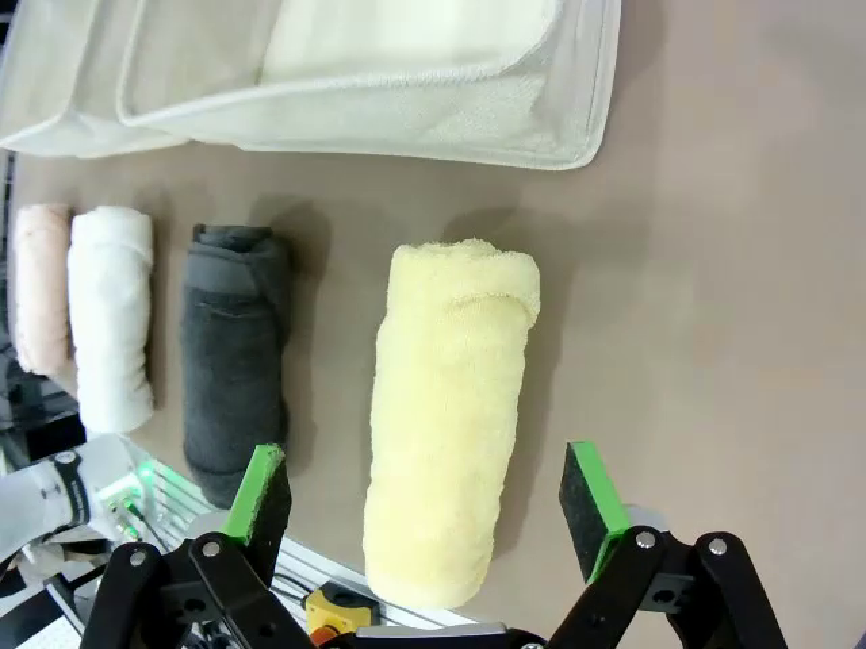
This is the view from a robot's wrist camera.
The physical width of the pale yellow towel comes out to 7.7 centimetres.
